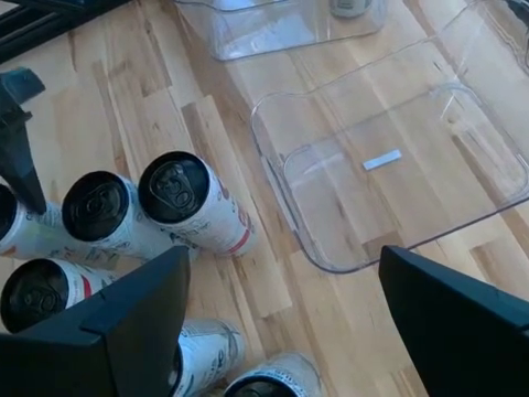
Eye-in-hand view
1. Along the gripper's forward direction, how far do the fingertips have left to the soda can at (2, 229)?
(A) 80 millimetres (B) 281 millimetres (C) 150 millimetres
(C)
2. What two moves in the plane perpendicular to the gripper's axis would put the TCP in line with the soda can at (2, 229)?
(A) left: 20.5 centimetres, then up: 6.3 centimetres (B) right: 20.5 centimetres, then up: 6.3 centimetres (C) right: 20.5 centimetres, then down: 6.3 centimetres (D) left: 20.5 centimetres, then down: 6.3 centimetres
(D)
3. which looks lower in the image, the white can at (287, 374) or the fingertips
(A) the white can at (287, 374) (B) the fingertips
(A)
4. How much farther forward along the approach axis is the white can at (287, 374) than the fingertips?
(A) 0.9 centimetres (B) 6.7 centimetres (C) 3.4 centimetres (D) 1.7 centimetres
(B)
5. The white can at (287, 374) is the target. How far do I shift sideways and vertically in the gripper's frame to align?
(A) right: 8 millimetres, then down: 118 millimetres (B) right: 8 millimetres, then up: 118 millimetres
(A)
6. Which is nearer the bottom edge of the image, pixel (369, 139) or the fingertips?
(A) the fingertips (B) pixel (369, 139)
(A)
